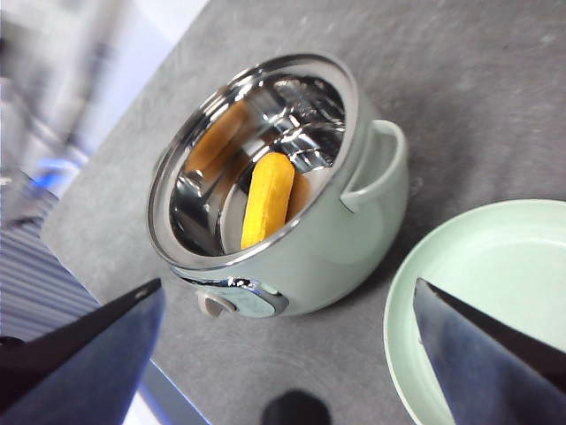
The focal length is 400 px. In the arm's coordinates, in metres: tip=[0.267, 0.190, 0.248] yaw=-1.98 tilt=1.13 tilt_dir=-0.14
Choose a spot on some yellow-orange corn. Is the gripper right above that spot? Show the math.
Yellow-orange corn: pixel (267, 200)
Where the gripper would land: below the image
Gap right in the image ~ -0.104 m
Gap up in the image ~ 0.192 m
Image right, in the arm's axes = (cos(yaw), sin(yaw)) = (cos(-1.98), sin(-1.98)) = (-0.398, -0.917)
Image up, in the arm's axes = (-sin(yaw), cos(yaw)) = (0.917, -0.398)
Move = gap right * image right + gap up * image up = -0.104 * (-0.398, -0.917) + 0.192 * (0.917, -0.398) = (0.217, 0.019) m
New position = tip + move = (0.267, 0.190) + (0.217, 0.019) = (0.484, 0.209) m
Length of the move = sqrt(0.217**2 + 0.019**2) = 0.218 m
Lined up (within 0.02 m)? 0.218 >= 0.02, so no
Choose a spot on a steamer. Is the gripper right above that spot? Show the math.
Steamer: pixel (301, 240)
Where the gripper would land: below the image
Gap right in the image ~ -0.052 m
Gap up in the image ~ 0.107 m
Image right, in the arm's axes = (cos(yaw), sin(yaw)) = (cos(-1.98), sin(-1.98)) = (-0.398, -0.917)
Image up, in the arm's axes = (-sin(yaw), cos(yaw)) = (0.917, -0.398)
Move = gap right * image right + gap up * image up = -0.052 * (-0.398, -0.917) + 0.107 * (0.917, -0.398) = (0.119, 0.005) m
New position = tip + move = (0.267, 0.190) + (0.119, 0.005) = (0.386, 0.195) m
Length of the move = sqrt(0.119**2 + 0.005**2) = 0.119 m
Lined up (within 0.02 m)? 0.119 >= 0.02, so no
